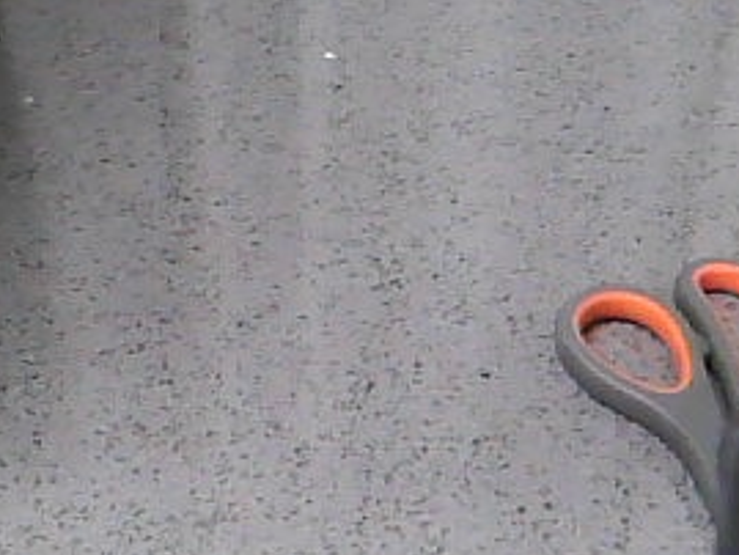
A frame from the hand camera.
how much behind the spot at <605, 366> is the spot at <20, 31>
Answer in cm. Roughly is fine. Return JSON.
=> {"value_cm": 14}
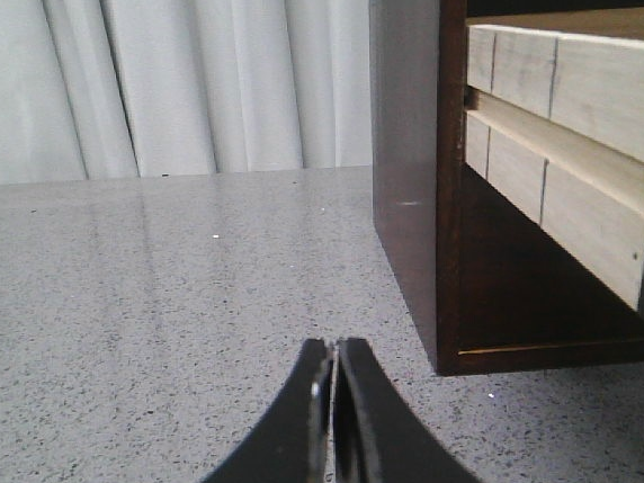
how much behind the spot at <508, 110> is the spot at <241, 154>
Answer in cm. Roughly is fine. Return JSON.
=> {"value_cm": 57}
